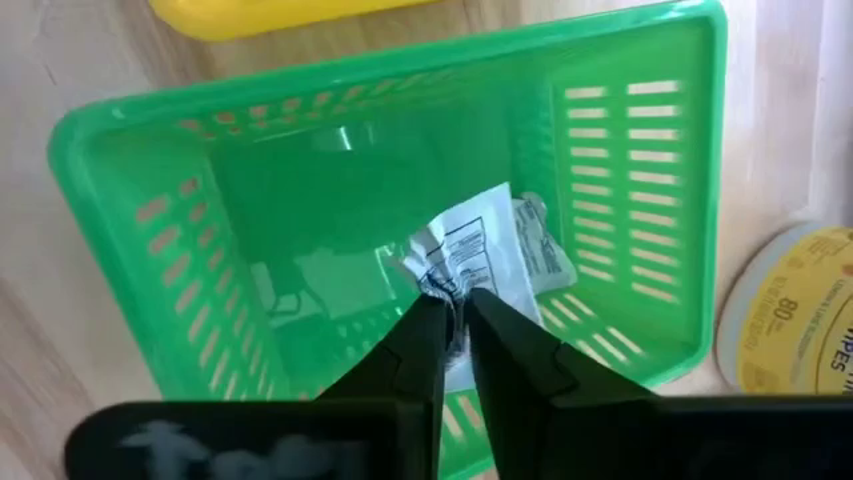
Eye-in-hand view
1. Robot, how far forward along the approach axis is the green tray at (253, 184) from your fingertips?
Still 0.037 m.
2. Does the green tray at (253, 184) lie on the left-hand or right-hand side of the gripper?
Looks like left.
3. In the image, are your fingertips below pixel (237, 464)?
No.
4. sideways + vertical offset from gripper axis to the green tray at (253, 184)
It's 0.064 m left and 0.024 m up in the gripper's frame.
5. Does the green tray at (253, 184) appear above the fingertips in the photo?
Yes.
